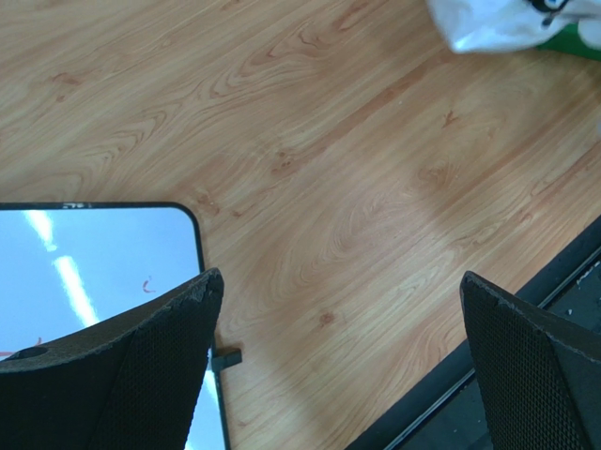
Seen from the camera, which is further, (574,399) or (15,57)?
(15,57)

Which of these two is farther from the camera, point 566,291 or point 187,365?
point 566,291

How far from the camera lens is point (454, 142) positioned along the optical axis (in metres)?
0.45

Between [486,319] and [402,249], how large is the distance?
1.057 ft

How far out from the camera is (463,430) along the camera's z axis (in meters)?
0.41

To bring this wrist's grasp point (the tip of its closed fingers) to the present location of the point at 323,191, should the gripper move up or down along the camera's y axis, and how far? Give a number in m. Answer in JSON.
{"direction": "up", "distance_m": 0.055}

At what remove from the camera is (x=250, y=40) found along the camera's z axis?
0.44m

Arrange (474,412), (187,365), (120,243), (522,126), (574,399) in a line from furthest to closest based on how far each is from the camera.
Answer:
1. (522,126)
2. (474,412)
3. (120,243)
4. (187,365)
5. (574,399)

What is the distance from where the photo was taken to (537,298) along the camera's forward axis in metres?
0.44

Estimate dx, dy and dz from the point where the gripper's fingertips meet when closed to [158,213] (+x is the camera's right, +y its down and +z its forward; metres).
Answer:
(-0.140, -0.030, 0.228)

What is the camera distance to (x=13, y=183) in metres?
0.41

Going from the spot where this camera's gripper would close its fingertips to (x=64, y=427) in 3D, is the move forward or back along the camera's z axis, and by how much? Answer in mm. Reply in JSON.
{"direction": "back", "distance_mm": 79}

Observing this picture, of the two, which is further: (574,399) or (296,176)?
(296,176)

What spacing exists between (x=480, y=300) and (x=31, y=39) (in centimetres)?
48.8

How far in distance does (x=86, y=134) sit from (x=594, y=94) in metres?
0.58

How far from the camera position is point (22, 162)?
41.6cm

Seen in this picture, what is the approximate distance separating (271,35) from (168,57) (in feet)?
0.36

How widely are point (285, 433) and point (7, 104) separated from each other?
420mm

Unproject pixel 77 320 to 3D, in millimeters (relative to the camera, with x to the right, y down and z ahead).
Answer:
(-167, 72, 323)

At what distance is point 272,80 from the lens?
44.0cm

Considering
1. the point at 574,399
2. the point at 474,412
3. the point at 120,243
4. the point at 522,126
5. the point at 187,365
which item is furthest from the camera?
the point at 522,126

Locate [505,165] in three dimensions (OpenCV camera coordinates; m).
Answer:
(0.240, -0.070, 0.450)

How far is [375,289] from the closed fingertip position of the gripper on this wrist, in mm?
289

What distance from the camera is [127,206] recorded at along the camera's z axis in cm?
36.1

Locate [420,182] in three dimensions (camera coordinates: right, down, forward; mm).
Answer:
(134, -48, 441)

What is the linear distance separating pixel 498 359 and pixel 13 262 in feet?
1.06

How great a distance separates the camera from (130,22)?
1.430 feet
